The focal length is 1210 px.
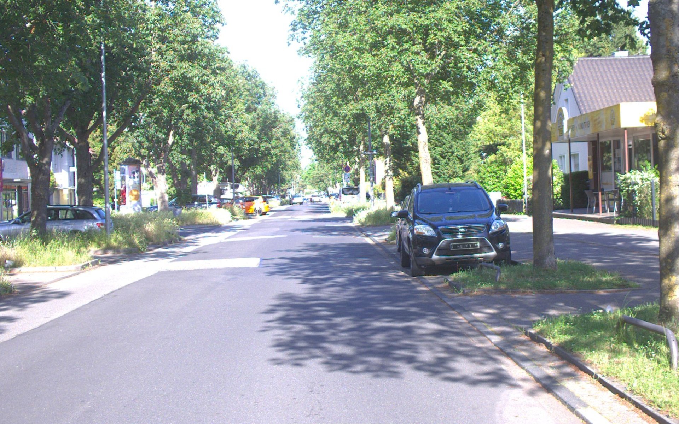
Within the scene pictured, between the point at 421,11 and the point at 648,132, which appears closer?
the point at 421,11

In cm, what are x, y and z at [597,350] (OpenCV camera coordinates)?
(222, 120, 1030)

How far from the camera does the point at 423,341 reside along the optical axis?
12.4 metres

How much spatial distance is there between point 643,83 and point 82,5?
32272 millimetres

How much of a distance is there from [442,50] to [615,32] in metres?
17.0

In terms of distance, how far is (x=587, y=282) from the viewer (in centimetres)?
1686

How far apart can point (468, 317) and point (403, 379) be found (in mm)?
5019

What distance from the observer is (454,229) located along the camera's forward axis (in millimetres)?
21471

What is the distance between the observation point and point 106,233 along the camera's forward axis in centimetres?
3579

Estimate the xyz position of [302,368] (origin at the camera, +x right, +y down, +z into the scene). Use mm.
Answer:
(-295, 1376, 10433)

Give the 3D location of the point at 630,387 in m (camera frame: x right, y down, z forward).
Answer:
(2.12, 1.29, 8.77)

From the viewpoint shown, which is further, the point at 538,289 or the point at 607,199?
the point at 607,199

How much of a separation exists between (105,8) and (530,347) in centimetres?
1901

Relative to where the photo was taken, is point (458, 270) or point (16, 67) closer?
point (458, 270)

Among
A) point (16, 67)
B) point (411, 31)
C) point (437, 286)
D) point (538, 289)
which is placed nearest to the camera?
point (538, 289)

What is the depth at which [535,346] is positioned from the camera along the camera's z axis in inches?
460

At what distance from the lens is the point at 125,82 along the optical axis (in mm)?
42181

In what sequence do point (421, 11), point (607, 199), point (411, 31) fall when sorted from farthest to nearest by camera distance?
point (607, 199) > point (411, 31) > point (421, 11)

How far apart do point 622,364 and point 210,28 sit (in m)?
33.0

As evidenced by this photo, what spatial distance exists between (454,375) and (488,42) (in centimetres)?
2686

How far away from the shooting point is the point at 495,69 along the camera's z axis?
115 ft

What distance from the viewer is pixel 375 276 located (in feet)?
70.9

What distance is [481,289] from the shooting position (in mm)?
17292
